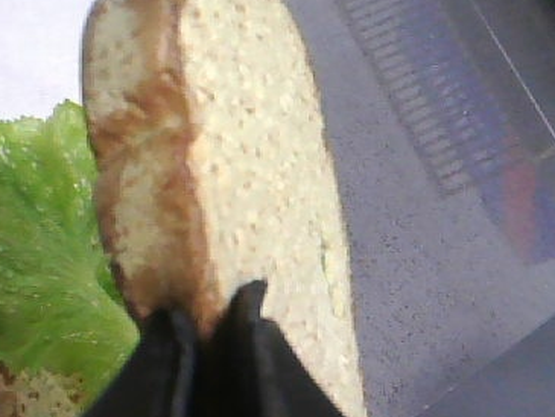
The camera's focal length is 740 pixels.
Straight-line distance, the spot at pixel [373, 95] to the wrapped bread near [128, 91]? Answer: The camera can't see the wrapped bread from here.
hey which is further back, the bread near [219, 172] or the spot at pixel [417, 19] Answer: The spot at pixel [417, 19]
